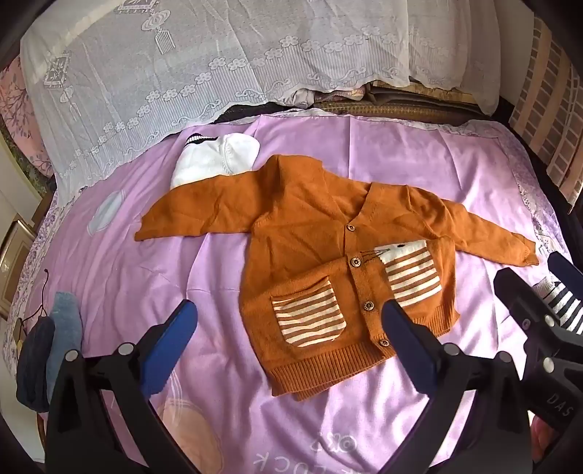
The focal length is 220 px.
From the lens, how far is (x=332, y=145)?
1.573 feet

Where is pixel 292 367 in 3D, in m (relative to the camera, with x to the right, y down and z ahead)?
(0.004, 0.153, 0.239)

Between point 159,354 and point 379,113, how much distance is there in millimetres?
750

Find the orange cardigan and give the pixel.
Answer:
(310, 226)

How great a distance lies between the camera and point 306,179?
0.35m

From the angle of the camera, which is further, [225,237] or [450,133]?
[450,133]

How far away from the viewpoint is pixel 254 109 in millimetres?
620

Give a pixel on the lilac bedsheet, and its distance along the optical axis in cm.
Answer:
(146,255), 36.1 cm

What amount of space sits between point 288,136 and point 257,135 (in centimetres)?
8.5

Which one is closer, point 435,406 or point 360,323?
point 435,406

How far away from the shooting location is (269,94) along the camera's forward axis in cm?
58.6

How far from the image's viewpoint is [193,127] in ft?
1.93

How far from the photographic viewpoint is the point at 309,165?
0.36 m

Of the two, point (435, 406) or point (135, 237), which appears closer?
point (435, 406)

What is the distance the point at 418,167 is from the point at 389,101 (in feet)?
1.02

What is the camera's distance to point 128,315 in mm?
286

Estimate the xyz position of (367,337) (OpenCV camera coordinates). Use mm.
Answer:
(94, 116, 240)

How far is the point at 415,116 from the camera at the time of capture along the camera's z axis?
561 mm

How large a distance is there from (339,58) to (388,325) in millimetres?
660
